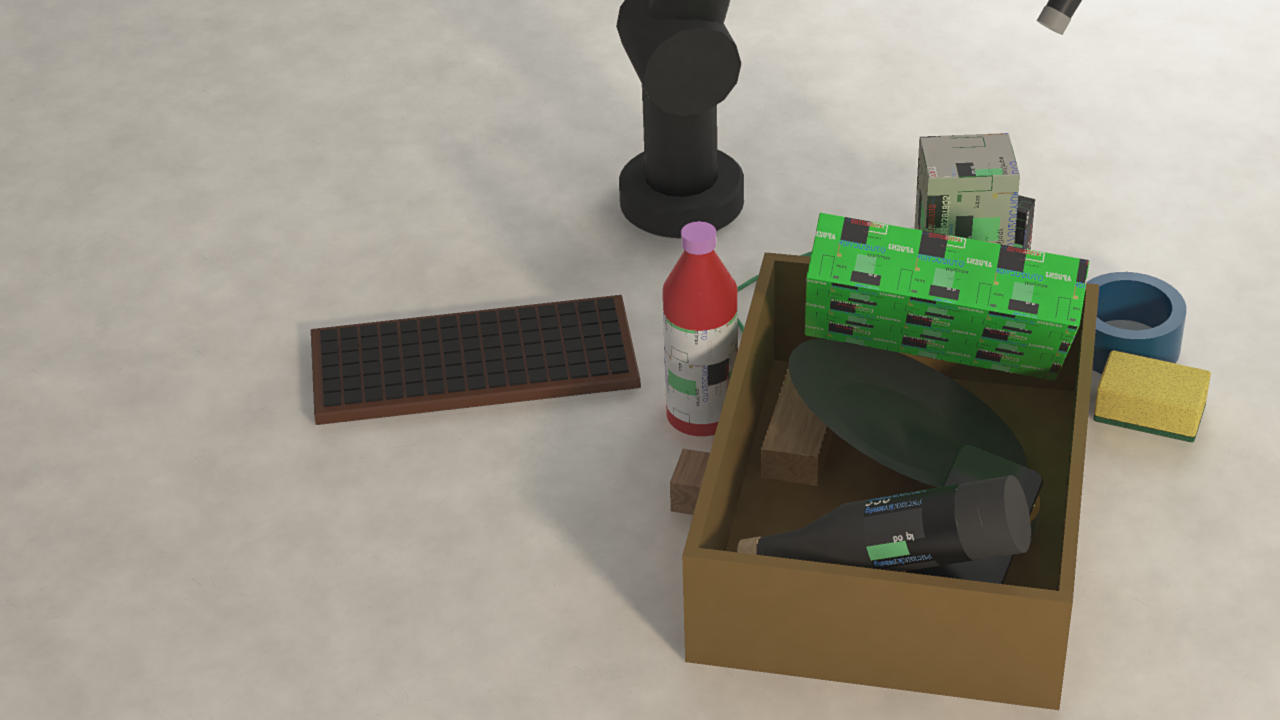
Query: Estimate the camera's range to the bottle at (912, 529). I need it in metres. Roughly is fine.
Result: 1.8
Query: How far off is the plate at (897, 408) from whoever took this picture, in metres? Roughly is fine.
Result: 2.0
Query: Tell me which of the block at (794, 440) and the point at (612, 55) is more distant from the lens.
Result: point at (612, 55)
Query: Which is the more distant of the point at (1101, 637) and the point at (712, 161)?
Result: point at (712, 161)
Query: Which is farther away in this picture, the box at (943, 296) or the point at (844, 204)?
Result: point at (844, 204)
